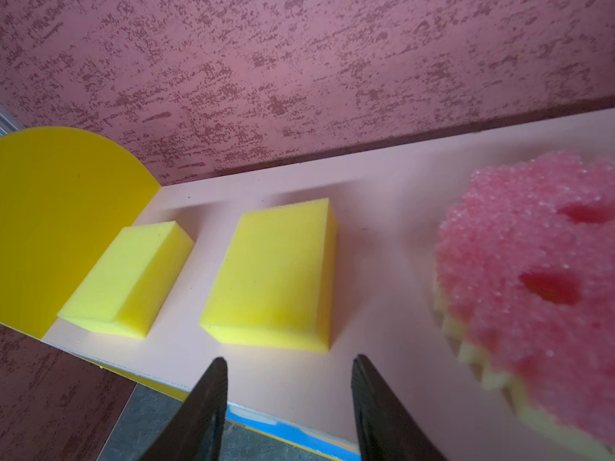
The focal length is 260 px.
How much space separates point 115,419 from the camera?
2.107 ft

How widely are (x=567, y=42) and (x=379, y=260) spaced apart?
0.820 ft

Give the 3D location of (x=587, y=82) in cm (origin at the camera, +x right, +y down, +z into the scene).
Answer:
(25.1, -12.6, 25.3)

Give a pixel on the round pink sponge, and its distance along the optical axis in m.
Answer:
[552, 279], 0.099 m

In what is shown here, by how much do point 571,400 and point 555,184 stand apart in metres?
0.076

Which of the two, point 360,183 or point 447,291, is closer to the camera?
point 447,291

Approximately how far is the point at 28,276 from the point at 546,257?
14.01 inches

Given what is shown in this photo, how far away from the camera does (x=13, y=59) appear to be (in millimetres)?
354

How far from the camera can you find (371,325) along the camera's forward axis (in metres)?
0.142

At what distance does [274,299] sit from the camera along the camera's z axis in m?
0.139

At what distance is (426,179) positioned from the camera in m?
0.195

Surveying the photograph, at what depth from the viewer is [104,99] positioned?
1.213 ft

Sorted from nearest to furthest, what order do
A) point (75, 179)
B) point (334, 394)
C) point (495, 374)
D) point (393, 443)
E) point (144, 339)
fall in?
point (393, 443)
point (495, 374)
point (334, 394)
point (144, 339)
point (75, 179)

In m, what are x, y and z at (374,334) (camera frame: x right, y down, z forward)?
(0.034, 0.050, 0.139)

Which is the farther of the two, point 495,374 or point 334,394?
point 334,394

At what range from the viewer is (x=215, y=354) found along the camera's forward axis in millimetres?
159

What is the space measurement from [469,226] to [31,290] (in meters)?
0.338

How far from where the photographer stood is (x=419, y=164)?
20.7cm
